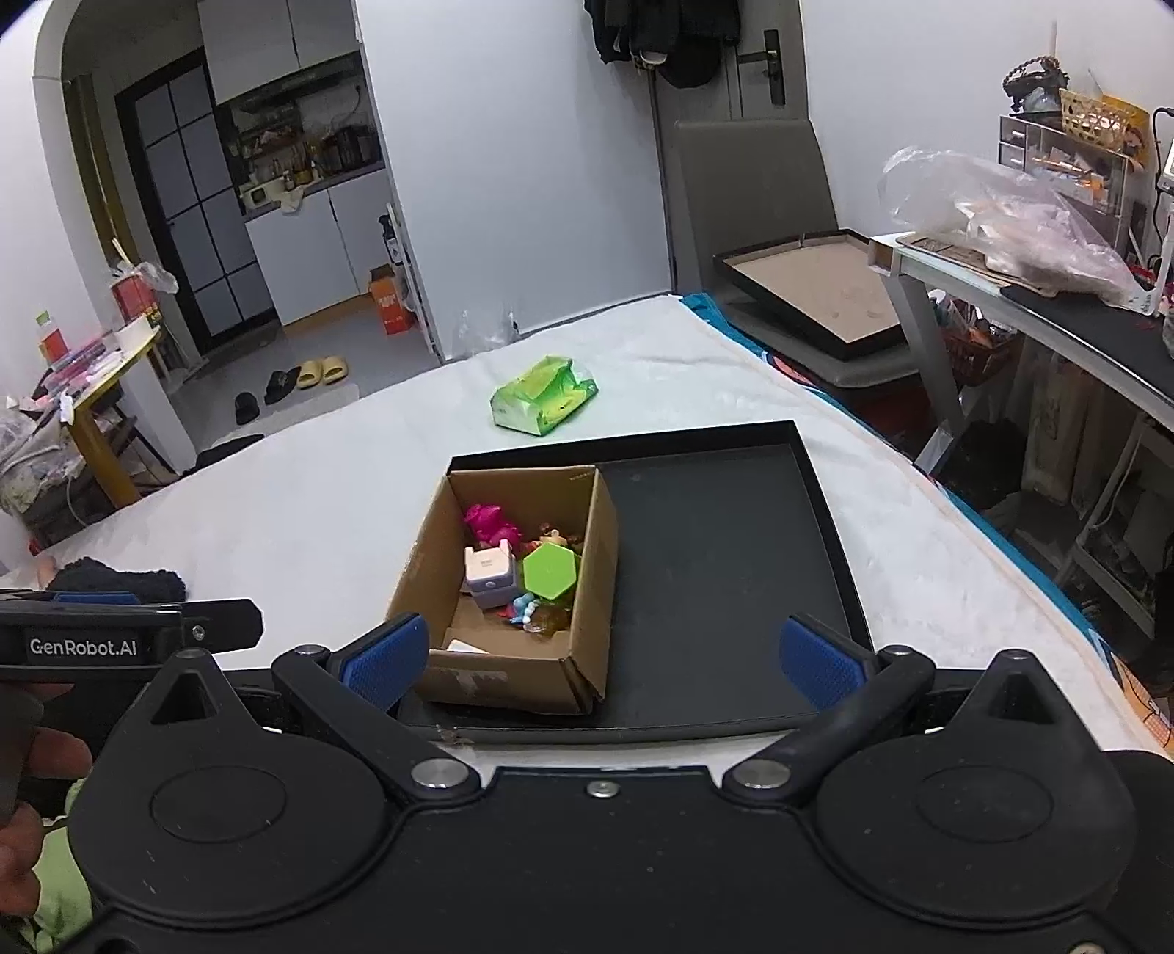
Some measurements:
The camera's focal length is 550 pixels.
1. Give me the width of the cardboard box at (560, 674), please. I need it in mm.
Probably around 176 millimeters.
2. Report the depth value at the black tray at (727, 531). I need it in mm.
539 millimeters, roughly.
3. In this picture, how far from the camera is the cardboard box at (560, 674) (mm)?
Somewhere near 354 millimeters.
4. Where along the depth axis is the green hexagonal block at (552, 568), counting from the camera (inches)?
Depth: 18.0 inches.
